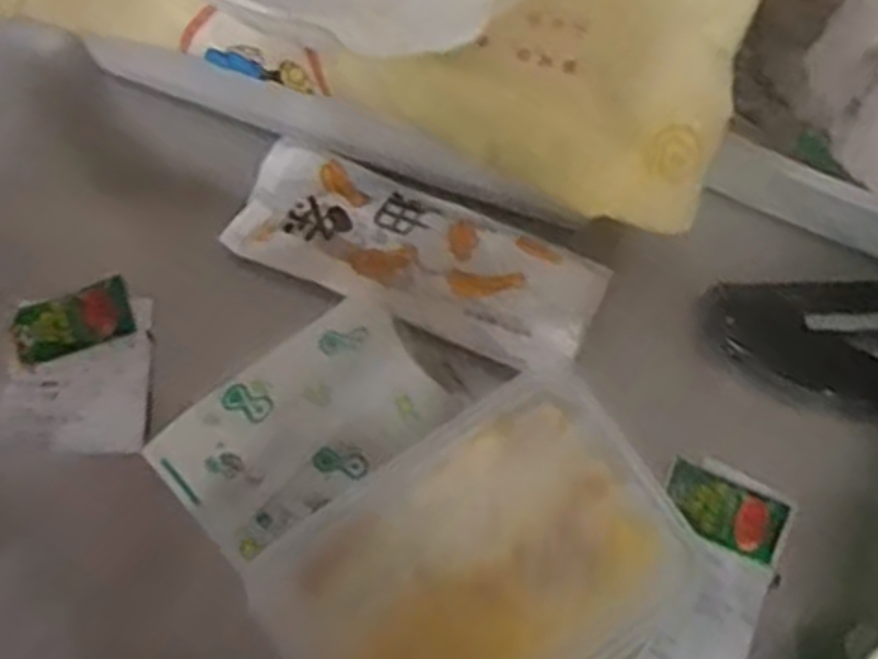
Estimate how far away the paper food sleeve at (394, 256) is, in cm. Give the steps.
Opposite edges: (251, 189), (587, 329)
Physical size ≈ 20.7 cm
Apparent size = √((587 − 251)² + (329 − 189)²) = 364 px
Focal length ≈ 1060 px
Distance = focal length × physical size / apparent size = 1060 × 20.7 / 364 = 60.3 cm
